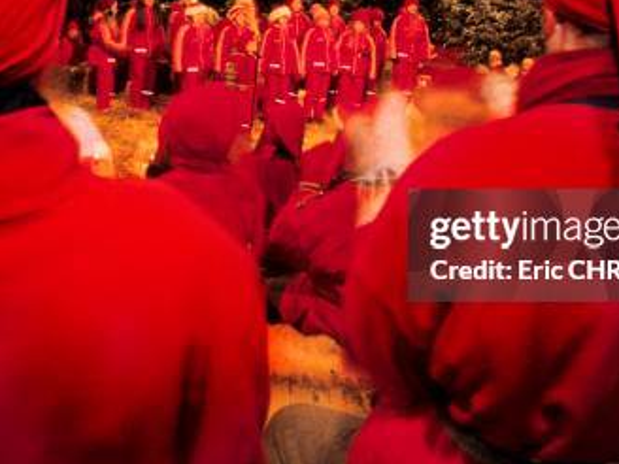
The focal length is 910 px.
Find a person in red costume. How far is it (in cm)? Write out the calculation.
Position in the image: (316, 242)
Edge pixels: (306, 334), (325, 144)
Size in pixels = sqrt((325 - 306)^2 + (334 - 144)^2) = 191 px
True size ≈ 66.9 cm
Distance from the camera = focal length * true size / size in pixels = 910 * 66.9 / 191 = 318.7 cm
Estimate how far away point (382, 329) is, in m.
1.388
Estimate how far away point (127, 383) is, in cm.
107.5
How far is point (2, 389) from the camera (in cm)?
104.8
